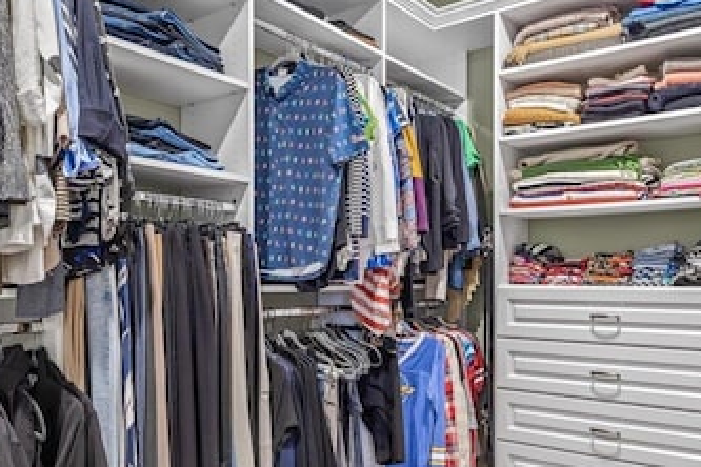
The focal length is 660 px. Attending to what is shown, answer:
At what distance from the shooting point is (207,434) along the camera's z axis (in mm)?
1641

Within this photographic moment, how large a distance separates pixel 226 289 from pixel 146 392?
353 mm

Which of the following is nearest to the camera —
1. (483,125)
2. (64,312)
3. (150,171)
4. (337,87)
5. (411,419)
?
(64,312)

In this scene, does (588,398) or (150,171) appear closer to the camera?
(150,171)

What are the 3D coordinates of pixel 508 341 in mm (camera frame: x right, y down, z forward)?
(679, 472, 2804)

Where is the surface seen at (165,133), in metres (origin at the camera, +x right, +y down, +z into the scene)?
(-0.53, -0.28, 1.92)

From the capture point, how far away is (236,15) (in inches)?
85.1

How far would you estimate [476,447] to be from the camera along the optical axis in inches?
114

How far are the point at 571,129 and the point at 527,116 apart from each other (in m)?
0.21

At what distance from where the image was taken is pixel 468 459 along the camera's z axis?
2.71 metres

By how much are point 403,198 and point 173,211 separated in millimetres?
860

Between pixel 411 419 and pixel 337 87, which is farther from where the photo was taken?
pixel 411 419

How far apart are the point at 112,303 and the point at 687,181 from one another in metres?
2.13

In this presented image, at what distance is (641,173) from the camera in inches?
105

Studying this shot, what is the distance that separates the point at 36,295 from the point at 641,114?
2.30 m

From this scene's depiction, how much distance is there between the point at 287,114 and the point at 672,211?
1663 mm

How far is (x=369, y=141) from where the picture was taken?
87.9 inches

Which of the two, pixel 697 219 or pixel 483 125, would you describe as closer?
pixel 697 219

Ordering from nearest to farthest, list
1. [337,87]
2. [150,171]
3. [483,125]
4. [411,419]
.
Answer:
[150,171] → [337,87] → [411,419] → [483,125]

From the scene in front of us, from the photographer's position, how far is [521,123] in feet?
9.55

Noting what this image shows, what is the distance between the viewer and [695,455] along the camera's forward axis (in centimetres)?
234

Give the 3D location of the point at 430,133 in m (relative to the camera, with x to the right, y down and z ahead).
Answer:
(0.33, -0.41, 2.80)

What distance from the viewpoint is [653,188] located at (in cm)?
264
